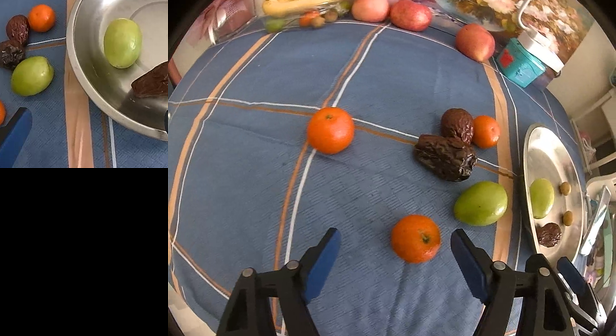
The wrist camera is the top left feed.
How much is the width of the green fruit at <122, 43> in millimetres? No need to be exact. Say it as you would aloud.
Thirty-seven millimetres
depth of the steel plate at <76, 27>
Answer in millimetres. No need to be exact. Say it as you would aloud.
One hundred seventy-five millimetres
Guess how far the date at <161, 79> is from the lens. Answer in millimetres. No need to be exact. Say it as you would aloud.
One hundred thirty-nine millimetres
